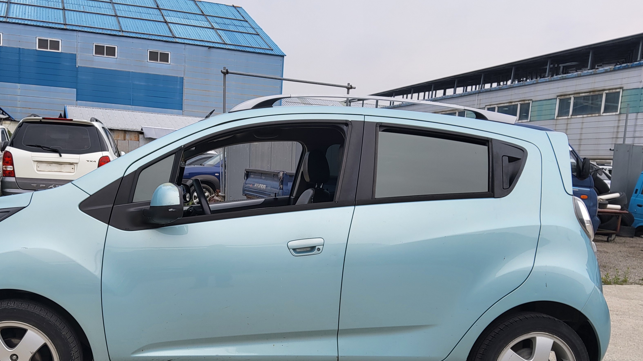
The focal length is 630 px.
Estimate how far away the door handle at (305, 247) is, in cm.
274.6
